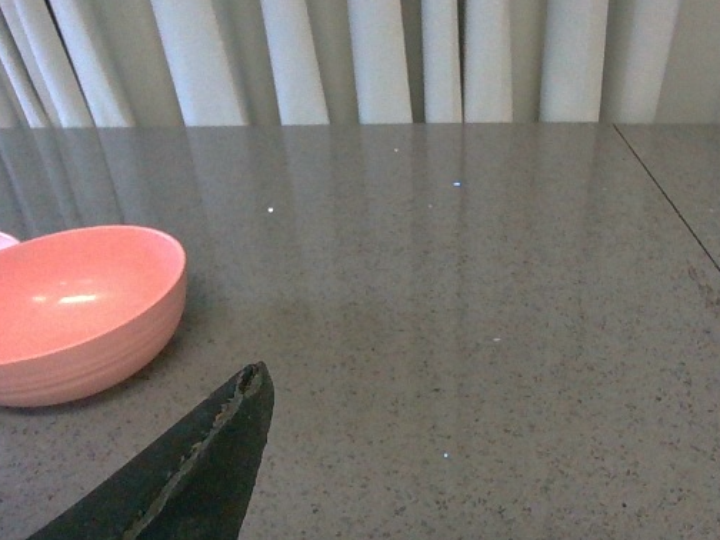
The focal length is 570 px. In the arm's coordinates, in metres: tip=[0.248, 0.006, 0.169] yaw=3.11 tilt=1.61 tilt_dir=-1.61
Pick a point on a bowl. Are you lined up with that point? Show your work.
Bowl: pixel (69, 309)
Where the gripper would land, going straight down: below the image
Gap right in the image ≈ -0.241 m
Gap up in the image ≈ 0.213 m
Image right, in the arm's axes = (cos(yaw), sin(yaw)) = (cos(3.11), sin(3.11)) = (-1.000, 0.032)
Image up, in the arm's axes = (-sin(yaw), cos(yaw)) = (-0.032, -1.000)
Move = gap right × image right + gap up × image up = -0.241 × (-1.000, 0.032) + 0.213 × (-0.032, -1.000) = (0.234, -0.221) m
Target = tip + move = (0.248, 0.006) + (0.234, -0.221) = (0.482, -0.215) m
Distance to move = √(0.234² + (-0.221)²) = 0.322 m
Lined up (within 0.02 m)? 0.322 ≥ 0.02, so no
